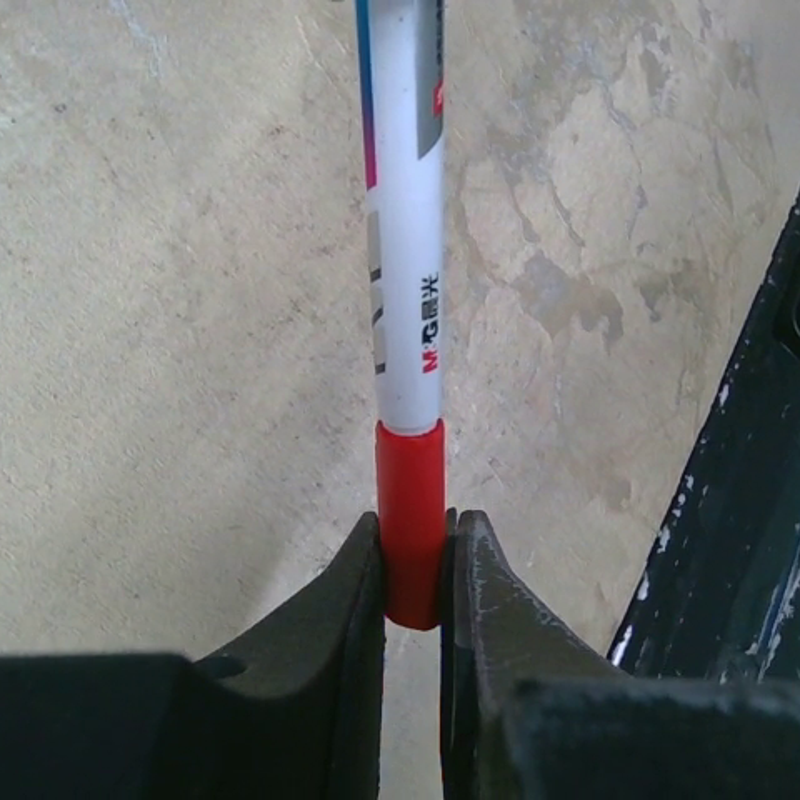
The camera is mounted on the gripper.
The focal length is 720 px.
Straight-line distance, gripper fingertips to the red plastic cap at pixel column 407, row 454? No need to be exact. Tell me briefly.
44 mm from the fingertips.
how much distance between gripper fingers and the marker
No need to be exact. Tell me briefly.
About 62 mm straight-line.
